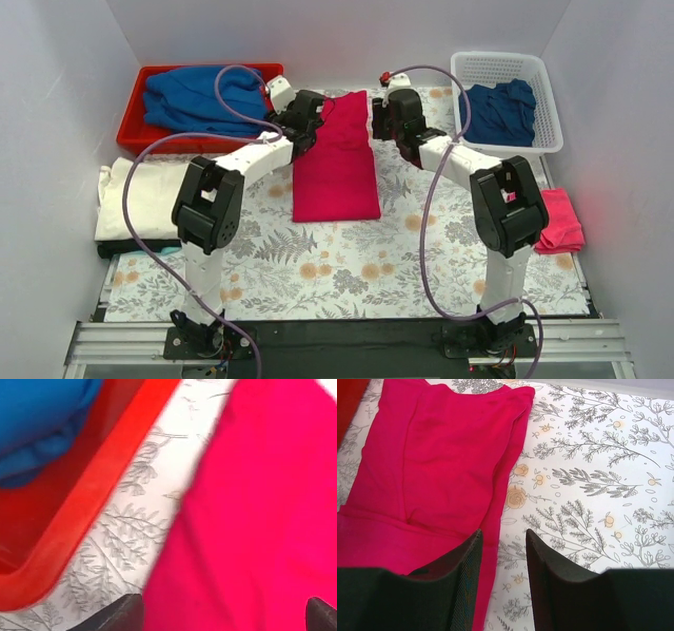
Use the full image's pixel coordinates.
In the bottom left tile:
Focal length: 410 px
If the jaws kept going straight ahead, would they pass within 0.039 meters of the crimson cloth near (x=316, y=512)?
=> nope
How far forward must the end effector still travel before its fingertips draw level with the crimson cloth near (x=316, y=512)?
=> 113 millimeters
